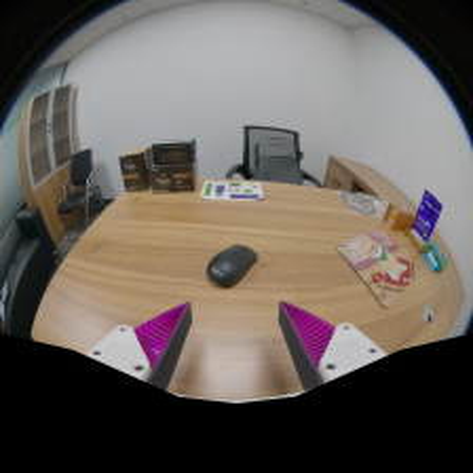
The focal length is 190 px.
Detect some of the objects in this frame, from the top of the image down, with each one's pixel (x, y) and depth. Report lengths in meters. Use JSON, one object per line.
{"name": "black chair", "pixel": [269, 153], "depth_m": 1.138}
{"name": "brown cardboard box", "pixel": [134, 165], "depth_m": 0.519}
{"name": "brown cardboard box", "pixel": [163, 178], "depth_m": 0.544}
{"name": "pink illustrated booklet", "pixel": [372, 258], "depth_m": 0.370}
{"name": "black computer mouse", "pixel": [231, 265], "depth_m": 0.312}

